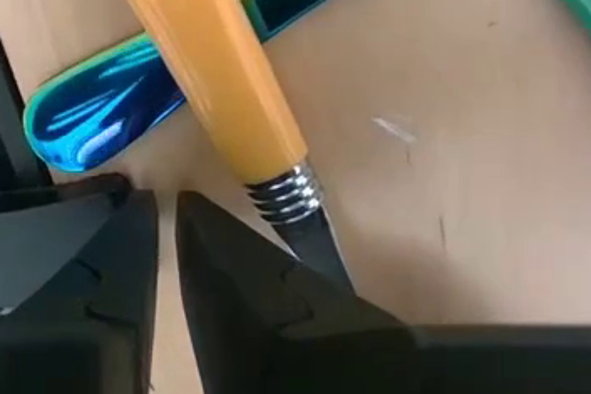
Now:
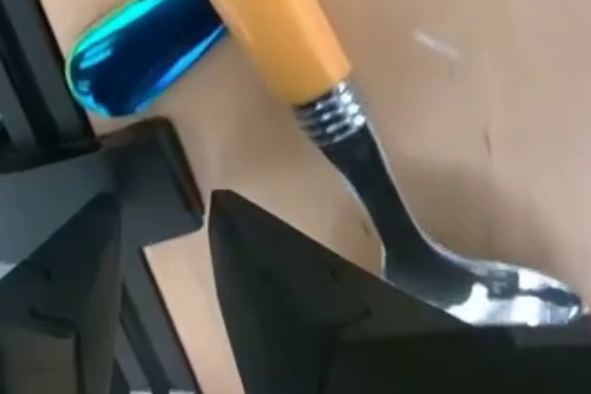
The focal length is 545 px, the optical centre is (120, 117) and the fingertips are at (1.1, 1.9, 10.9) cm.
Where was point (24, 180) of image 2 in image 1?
out of view
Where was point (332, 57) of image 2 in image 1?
[289, 139]
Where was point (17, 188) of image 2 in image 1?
out of view
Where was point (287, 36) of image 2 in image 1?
[246, 112]
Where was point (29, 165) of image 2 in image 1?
out of view
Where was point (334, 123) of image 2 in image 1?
[289, 204]
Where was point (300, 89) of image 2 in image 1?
[257, 168]
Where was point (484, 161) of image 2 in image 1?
[438, 245]
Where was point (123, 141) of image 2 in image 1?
[80, 195]
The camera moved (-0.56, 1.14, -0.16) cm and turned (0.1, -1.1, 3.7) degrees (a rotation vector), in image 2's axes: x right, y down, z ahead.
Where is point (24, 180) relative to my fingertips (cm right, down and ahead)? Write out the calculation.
Match in image 1: out of view, so can't triangulate
Depth ≈ 11.9 cm
Right of the camera = (x − centre x) × depth / focal length = (24 − 120) × 11.9 / 545 = -2.1 cm
Down from the camera = (y − centre y) × depth / focal length = (180 − 117) × 11.9 / 545 = 1.4 cm
From the fingertips = (right, down, depth) − fingertips = (-2.1, 1.4, 11.9) − (1.1, 1.9, 10.9) = (-3.2, -0.5, 1.0) cm
Is that point where the fingertips would close? maybe
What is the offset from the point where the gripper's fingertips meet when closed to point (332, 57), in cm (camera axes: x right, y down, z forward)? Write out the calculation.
Match in image 1: (289, 139)
Lens distortion: small
Corrected for the turn = (289, 139) rotated by (-0.1, 1.1, -3.7) degrees = (302, 129)
Disparity in y = 129 − 57 = 72 px
Pixels from centre = 129 − 117 = 12 px
Depth = (focal length × move down − pixels from centre × move ahead) / disparity = (545 × 1.14 − 12 × (-0.16)) / 72 = (621.3 − (-1.92)) / 72 = 623.22 / 72 = 8.7 cm
Right of the camera = (x − centre x) × depth / focal length = (332 − 120) × 8.7 / 545 = 3.4 cm
Down from the camera = (y − centre y) × depth / focal length = (57 − 117) × 8.7 / 545 = -1.0 cm
From the fingertips = (right, down, depth) − fingertips = (3.4, -1.0, 8.7) − (1.1, 1.9, 10.9) = (2.3, -2.9, -2.2) cm
Is that point where the fingertips would close? no
